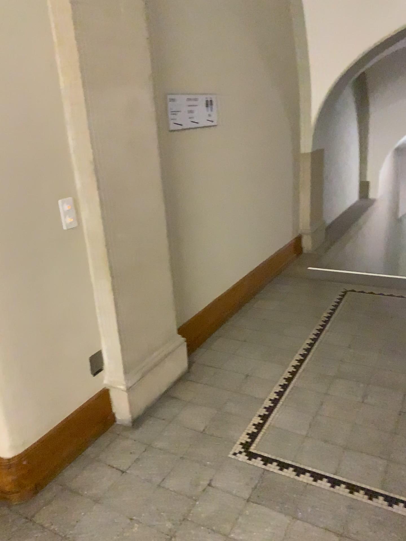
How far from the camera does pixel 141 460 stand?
221cm

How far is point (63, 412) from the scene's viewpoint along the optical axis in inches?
88.0

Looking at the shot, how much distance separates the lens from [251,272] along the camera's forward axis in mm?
4133

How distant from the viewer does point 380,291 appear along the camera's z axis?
3.98 metres

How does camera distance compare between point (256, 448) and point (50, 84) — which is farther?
point (256, 448)

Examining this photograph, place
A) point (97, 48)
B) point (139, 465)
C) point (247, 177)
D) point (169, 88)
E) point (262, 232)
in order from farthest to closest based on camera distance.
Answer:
1. point (262, 232)
2. point (247, 177)
3. point (169, 88)
4. point (139, 465)
5. point (97, 48)

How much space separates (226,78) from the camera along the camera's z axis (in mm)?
3387

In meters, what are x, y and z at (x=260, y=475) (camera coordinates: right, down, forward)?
(0.27, 0.97, 2.07)

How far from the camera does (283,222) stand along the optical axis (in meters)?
4.77

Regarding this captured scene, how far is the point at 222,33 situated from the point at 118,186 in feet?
5.70

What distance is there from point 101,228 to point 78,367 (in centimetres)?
73

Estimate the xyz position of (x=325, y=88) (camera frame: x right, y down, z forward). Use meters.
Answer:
(1.28, -1.83, 4.66)

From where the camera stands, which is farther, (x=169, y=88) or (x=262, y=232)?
(x=262, y=232)

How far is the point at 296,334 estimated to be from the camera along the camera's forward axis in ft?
11.0

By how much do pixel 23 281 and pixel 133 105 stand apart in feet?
3.39

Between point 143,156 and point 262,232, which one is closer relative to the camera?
point 143,156

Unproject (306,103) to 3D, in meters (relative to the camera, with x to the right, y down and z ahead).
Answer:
(1.11, -1.71, 4.75)

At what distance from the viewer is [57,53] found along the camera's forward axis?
77.0 inches

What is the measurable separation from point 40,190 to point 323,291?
286 centimetres

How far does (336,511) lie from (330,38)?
13.5 feet

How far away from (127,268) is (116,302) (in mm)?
188

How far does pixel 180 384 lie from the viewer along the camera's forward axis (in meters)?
2.83

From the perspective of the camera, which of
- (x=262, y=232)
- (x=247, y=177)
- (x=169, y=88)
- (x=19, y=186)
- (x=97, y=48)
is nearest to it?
(x=19, y=186)
